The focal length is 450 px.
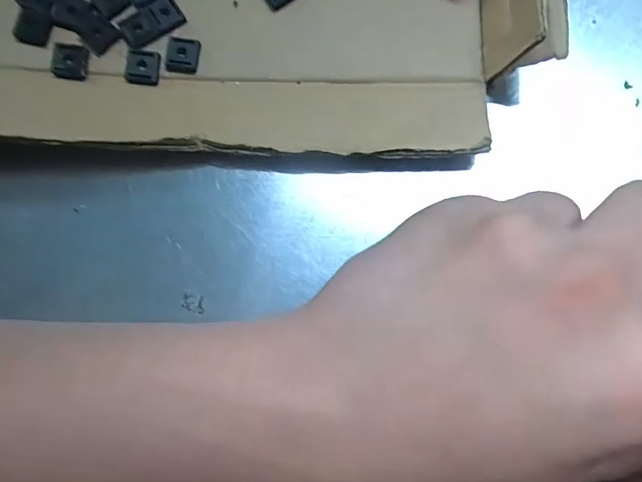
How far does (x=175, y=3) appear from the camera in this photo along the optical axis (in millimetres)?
196

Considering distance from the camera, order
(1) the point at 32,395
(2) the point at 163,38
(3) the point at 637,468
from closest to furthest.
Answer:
(3) the point at 637,468 → (2) the point at 163,38 → (1) the point at 32,395

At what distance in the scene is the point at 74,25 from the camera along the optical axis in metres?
0.192

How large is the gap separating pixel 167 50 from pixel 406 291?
14.6 cm

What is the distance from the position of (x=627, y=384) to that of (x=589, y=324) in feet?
0.045

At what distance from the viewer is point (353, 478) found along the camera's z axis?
0.376ft

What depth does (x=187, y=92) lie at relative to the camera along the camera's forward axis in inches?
7.64

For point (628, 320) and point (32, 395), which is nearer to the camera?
point (628, 320)

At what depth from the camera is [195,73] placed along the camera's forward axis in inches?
7.64

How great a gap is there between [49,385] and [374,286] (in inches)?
9.70

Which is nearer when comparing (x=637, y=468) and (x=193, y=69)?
(x=637, y=468)

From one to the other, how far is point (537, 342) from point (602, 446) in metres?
0.025

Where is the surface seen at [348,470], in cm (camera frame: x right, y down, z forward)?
(0.7, 5.8, 11.4)

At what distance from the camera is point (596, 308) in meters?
0.098

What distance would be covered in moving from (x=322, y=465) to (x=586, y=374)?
0.065 meters

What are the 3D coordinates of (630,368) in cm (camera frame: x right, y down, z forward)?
(6.5, 2.7, 9.6)

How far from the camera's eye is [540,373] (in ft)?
0.325

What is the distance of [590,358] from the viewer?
97 mm

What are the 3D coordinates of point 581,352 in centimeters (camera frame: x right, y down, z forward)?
(5.6, 2.4, 9.7)

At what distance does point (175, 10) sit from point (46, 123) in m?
0.072

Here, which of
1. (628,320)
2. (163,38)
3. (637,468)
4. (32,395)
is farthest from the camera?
(32,395)

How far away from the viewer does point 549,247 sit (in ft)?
0.344
